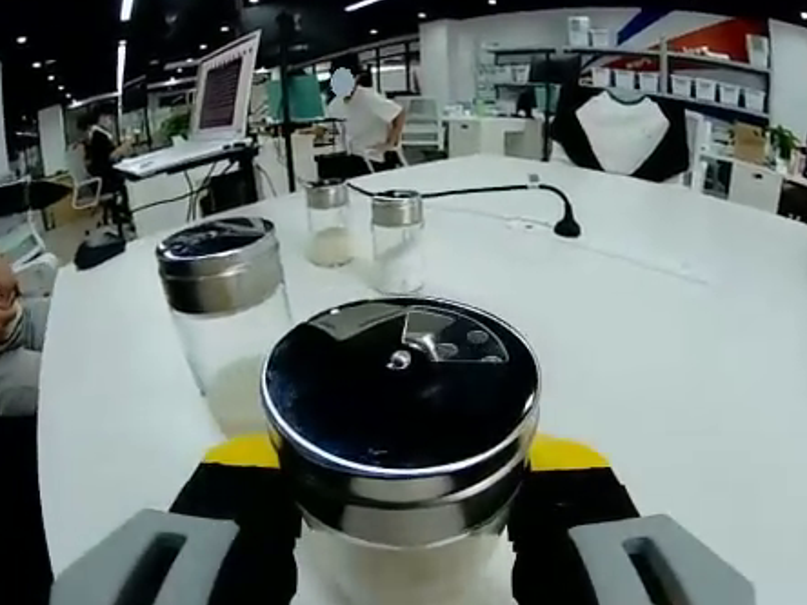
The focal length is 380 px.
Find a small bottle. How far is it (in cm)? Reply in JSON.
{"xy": [329, 240], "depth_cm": 39.6}
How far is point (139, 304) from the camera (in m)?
0.34
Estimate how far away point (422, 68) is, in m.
5.89
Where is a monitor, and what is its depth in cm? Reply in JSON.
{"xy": [220, 108], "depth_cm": 76.6}
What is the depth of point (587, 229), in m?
0.50
